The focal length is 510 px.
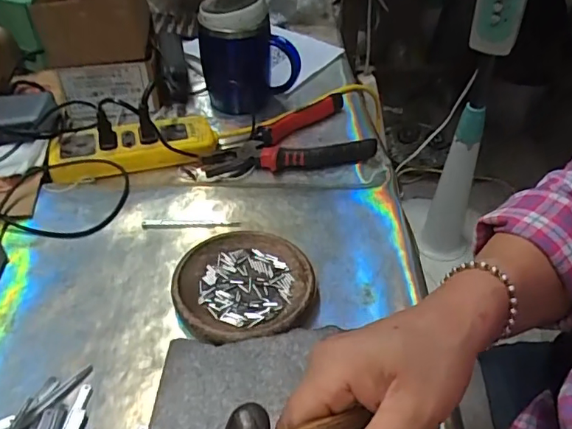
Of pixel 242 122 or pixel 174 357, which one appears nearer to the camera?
pixel 174 357

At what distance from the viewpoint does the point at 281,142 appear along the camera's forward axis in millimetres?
601

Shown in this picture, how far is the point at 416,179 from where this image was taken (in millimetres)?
1350

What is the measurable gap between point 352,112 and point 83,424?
480 mm

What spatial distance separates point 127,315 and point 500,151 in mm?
1334

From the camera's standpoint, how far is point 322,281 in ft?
1.464

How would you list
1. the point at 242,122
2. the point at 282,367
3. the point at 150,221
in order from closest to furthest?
the point at 282,367 → the point at 150,221 → the point at 242,122

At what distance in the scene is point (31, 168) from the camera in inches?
20.68

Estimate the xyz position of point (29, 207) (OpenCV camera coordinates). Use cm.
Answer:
(-24.7, -0.7, 49.9)

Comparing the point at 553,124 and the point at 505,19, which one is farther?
the point at 553,124

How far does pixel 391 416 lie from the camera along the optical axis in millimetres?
245

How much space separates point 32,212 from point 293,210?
251 mm

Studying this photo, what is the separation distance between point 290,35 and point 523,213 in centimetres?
55.2

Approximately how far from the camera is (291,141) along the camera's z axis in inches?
24.02

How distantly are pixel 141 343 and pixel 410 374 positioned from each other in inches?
9.28

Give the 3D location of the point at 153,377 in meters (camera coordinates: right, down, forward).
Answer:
(-0.098, 0.121, 0.383)

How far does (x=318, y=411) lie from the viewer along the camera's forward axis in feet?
0.820

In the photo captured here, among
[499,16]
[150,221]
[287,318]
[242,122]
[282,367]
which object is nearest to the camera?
[282,367]

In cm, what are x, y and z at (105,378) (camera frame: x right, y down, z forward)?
(-13.4, 12.2, 38.4)

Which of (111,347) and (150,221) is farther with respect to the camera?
(150,221)

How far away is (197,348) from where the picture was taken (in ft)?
1.103

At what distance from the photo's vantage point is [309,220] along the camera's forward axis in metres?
0.500

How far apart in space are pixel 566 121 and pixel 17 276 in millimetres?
1559
